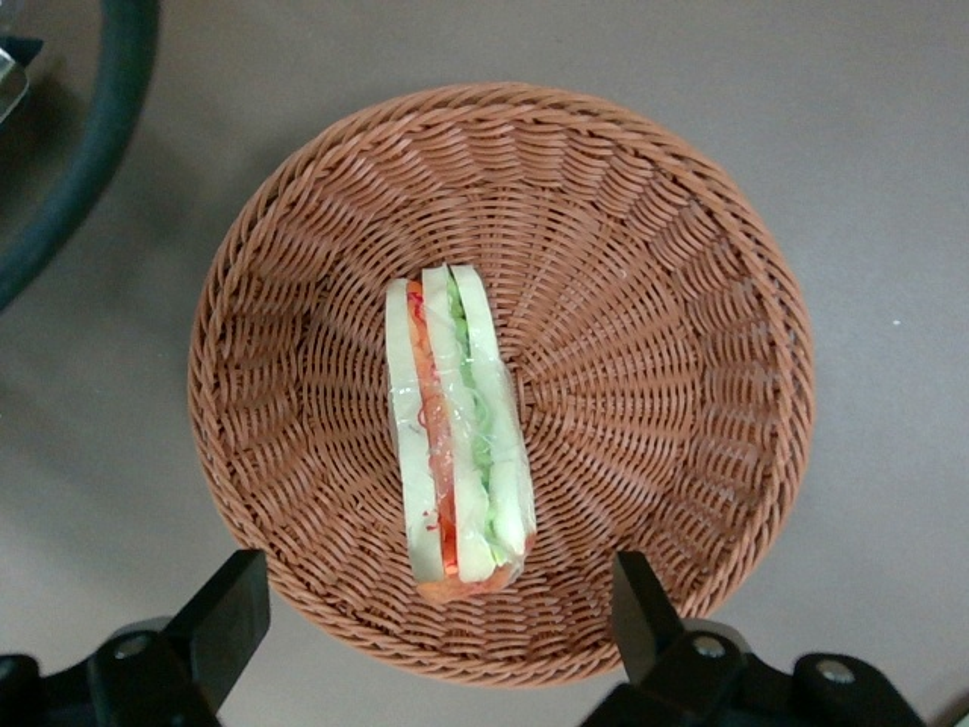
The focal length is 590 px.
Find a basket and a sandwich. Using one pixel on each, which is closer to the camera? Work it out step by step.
Basket: pixel (651, 303), depth: about 29.8 cm
Sandwich: pixel (453, 439), depth: about 23.5 cm
Comparison: 23.5 < 29.8
Answer: sandwich
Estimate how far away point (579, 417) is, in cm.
30.7
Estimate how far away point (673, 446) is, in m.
0.31
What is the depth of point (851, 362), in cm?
31.2
